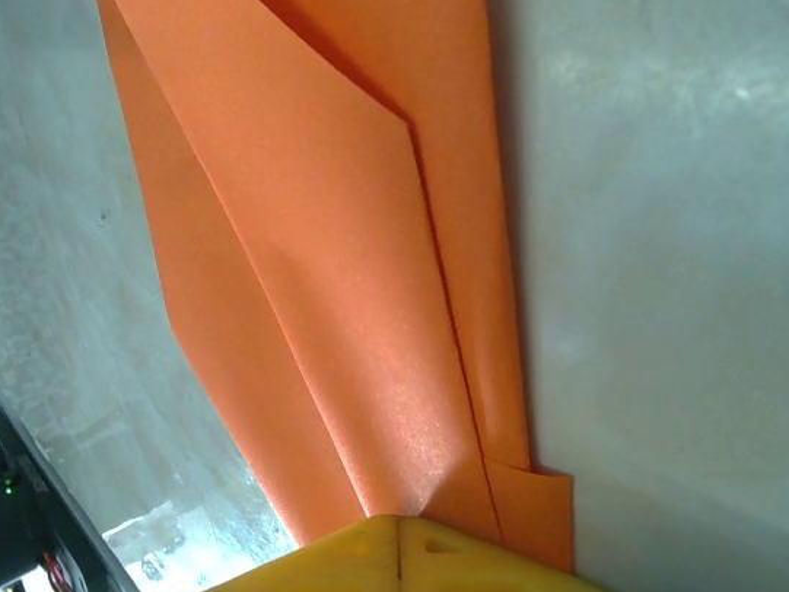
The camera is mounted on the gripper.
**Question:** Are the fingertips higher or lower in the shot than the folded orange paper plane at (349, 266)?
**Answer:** Lower.

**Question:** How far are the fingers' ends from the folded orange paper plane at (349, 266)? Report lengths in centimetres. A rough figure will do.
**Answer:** Approximately 5 cm.

